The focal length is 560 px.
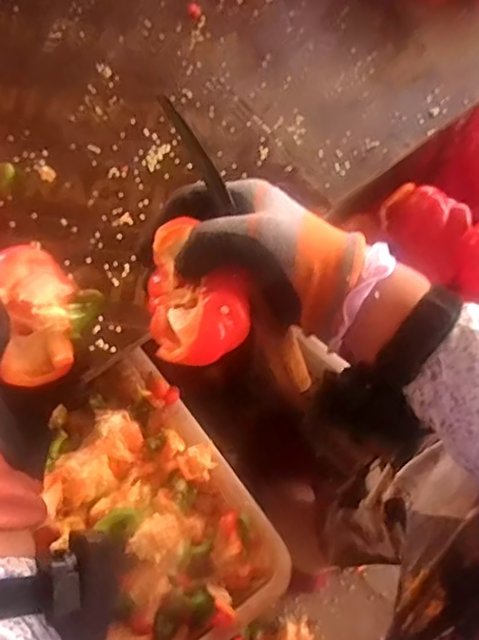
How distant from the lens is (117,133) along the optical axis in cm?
60.8

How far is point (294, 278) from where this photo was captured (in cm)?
33.1

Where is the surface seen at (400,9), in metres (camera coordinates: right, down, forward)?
(0.187, -0.352, 0.702)

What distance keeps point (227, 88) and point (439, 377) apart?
442mm

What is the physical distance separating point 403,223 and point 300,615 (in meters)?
0.529

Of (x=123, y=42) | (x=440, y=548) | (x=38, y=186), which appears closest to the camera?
(x=440, y=548)

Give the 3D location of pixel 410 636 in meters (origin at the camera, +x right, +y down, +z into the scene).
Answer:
(0.131, 0.241, 0.398)

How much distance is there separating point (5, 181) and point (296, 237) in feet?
1.123

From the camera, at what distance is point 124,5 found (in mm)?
684

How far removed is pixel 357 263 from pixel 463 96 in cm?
41.2

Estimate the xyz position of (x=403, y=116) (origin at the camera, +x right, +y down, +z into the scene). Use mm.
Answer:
(176, -213, 636)

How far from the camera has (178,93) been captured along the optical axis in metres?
0.636

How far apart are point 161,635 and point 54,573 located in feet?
0.703

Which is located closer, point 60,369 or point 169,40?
point 60,369

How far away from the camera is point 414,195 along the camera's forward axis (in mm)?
599

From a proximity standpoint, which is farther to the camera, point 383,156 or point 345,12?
point 345,12

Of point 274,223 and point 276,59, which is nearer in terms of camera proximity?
point 274,223

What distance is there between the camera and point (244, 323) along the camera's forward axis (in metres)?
0.340

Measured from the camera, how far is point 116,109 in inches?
24.40

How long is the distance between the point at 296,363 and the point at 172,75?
385mm

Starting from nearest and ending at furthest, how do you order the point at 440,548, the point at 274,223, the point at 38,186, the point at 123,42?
1. the point at 274,223
2. the point at 440,548
3. the point at 38,186
4. the point at 123,42

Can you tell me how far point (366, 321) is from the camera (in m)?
0.343

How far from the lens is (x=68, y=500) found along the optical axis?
48.1cm
